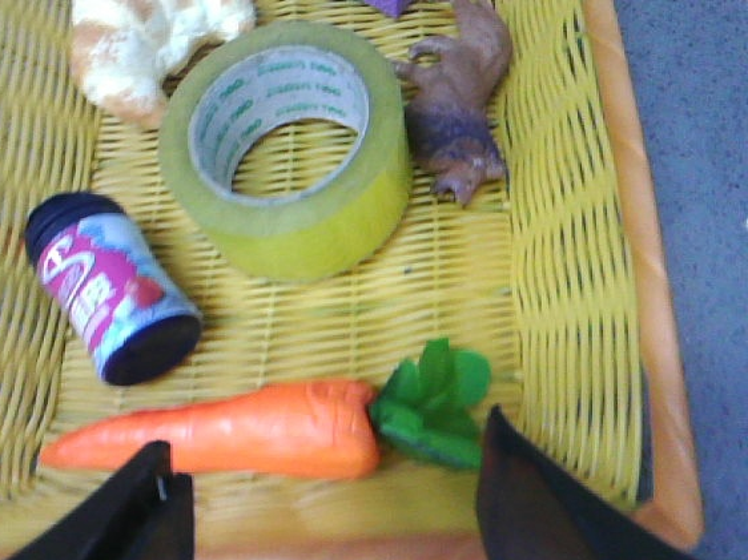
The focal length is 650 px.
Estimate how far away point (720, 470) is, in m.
0.276
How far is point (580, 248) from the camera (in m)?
0.269
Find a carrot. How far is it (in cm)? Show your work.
Pixel: (300, 428)
Edge pixels: (80, 428), (372, 428)
Span in pixels = 372 - 80 = 292 px
Physical span ~ 12.1 cm
Depth = focal length * physical span / span in pixels = 650 * 12.1 / 292 = 26.9 cm
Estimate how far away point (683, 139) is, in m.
0.337
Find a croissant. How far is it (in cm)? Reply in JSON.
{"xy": [128, 43], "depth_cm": 32.9}
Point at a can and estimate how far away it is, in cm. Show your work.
Pixel: (137, 322)
Edge pixels: (56, 194), (166, 371)
Span in pixels = sqrt((166 - 56)**2 + (371 - 194)**2) = 208 px
Physical span ~ 9.1 cm
Depth = focal length * physical span / span in pixels = 650 * 9.1 / 208 = 28.4 cm
